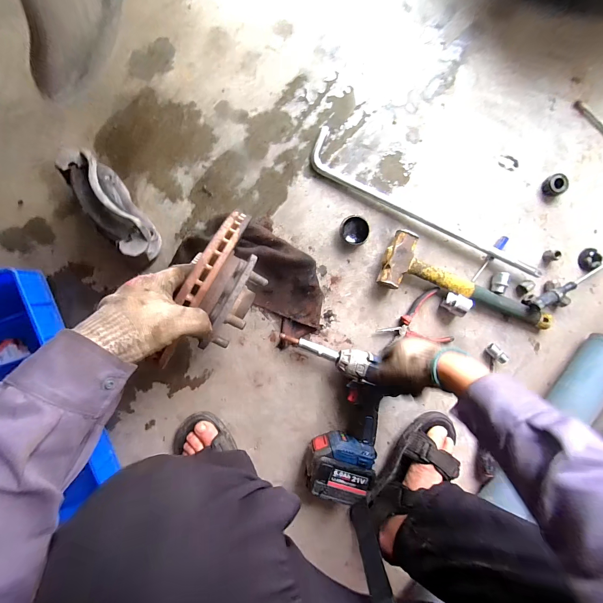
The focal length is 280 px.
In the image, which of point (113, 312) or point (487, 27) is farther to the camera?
point (487, 27)

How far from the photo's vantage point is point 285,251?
53.1 cm

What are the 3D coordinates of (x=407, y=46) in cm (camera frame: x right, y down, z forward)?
(21.0, -50.4, 56.0)

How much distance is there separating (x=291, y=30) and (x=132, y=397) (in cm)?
77.3

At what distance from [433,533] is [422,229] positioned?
517mm

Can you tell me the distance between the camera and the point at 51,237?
0.532 metres

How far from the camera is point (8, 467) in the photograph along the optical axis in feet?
0.640

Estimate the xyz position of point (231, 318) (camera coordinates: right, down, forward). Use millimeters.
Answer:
(-94, 23, 379)

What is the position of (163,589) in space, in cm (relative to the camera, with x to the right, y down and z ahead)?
(-7.8, 16.2, 15.9)

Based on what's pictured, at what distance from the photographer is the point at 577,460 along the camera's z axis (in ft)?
0.777

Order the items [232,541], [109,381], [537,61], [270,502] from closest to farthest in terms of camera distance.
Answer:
1. [232,541]
2. [270,502]
3. [109,381]
4. [537,61]

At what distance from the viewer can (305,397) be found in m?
0.574

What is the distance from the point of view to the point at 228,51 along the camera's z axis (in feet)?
1.760

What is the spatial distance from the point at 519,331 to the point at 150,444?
781mm

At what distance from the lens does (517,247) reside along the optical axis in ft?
1.877

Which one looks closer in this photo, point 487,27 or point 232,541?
point 232,541

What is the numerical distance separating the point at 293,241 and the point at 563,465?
1.548 feet

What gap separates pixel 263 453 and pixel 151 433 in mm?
225

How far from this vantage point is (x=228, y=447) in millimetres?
529

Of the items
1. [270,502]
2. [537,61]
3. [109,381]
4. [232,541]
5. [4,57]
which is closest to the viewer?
[232,541]

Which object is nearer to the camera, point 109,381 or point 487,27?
point 109,381

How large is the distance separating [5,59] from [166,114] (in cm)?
30.2

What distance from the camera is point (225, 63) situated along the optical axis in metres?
0.537
